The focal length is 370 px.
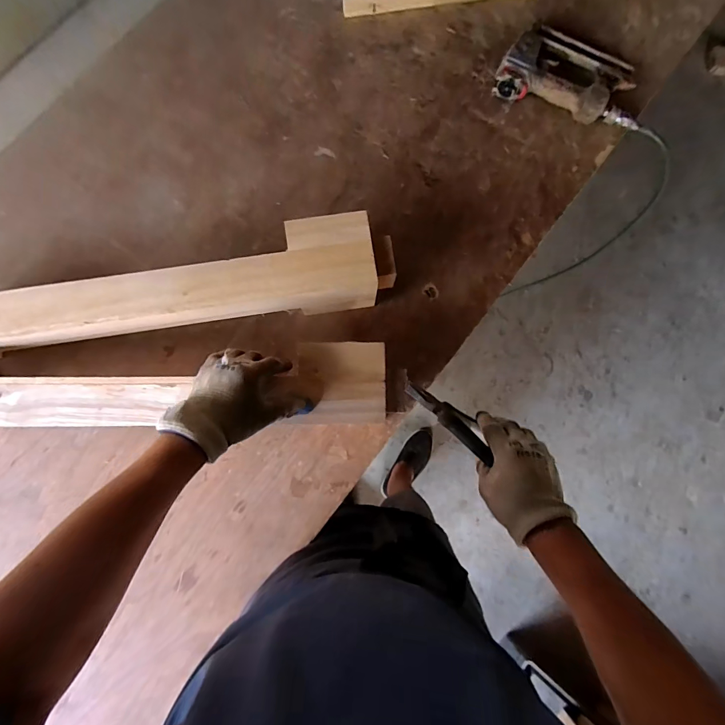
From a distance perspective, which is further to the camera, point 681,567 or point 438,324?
point 681,567

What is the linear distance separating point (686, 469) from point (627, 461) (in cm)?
18.7

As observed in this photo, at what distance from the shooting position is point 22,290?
1.652 feet

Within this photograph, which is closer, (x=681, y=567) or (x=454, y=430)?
(x=454, y=430)

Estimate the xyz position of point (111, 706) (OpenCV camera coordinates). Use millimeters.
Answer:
(-363, 497, 532)

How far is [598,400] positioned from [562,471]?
283 millimetres

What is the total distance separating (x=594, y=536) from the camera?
1.288m

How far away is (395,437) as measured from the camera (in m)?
1.302

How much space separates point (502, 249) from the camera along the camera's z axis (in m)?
0.633

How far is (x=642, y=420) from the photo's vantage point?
1.286m

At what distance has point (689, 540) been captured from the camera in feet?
3.976

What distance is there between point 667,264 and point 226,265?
154.7cm

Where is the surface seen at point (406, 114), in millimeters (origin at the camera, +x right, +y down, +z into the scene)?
(80, -448, 666)

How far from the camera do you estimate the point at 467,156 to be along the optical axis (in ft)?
2.163

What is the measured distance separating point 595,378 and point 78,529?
4.822 feet

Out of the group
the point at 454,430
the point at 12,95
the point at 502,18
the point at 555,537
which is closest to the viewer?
the point at 555,537

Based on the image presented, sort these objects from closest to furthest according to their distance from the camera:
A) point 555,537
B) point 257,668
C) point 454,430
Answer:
1. point 257,668
2. point 555,537
3. point 454,430

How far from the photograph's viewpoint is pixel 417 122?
665 millimetres

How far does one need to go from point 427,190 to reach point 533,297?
2.918ft

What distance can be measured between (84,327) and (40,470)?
26.0cm

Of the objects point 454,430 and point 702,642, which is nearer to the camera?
point 454,430

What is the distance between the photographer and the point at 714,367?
4.163ft

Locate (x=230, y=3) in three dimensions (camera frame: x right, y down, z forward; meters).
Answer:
(-0.241, -0.654, 0.671)
